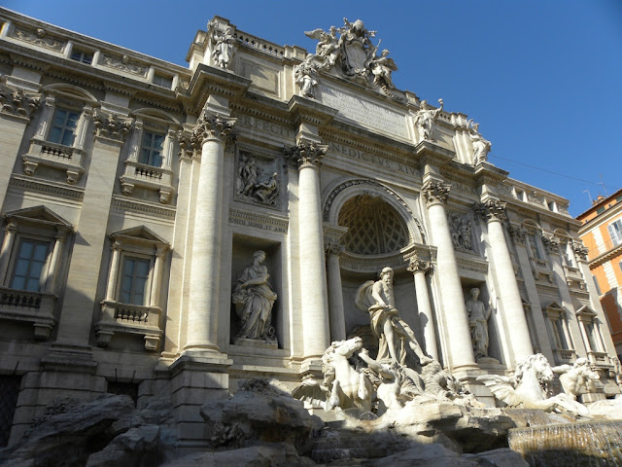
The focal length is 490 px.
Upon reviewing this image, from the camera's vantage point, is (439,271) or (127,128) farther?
(439,271)

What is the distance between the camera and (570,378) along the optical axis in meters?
14.7

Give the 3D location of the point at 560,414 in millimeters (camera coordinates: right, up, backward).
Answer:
(6419, -4667, -12531)

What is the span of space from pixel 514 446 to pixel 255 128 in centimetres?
1208

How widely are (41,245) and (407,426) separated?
1023 cm

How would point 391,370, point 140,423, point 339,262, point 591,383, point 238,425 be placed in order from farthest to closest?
point 339,262 > point 591,383 > point 391,370 > point 140,423 > point 238,425

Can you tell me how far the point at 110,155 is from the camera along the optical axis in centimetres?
1456

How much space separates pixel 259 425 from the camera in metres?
8.47

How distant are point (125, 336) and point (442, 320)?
35.2 ft

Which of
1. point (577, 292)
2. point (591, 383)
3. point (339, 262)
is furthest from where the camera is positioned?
point (577, 292)

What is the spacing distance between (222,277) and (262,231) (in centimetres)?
219

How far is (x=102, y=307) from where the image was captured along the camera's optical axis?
12586mm

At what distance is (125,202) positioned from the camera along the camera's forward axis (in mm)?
14211

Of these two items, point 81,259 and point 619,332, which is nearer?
point 81,259

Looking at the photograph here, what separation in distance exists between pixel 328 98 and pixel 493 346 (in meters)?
11.6

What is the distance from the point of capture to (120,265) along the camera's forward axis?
13391 mm

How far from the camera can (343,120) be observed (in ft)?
62.3

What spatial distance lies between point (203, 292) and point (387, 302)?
21.4 ft

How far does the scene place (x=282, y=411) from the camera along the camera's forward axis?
8.73 metres

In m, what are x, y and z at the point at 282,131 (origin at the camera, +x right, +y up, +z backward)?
(-1.02, 3.61, -17.31)

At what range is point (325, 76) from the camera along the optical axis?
1952 cm

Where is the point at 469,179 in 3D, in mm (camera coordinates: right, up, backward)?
(7112, 2414, -21781)

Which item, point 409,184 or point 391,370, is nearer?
point 391,370
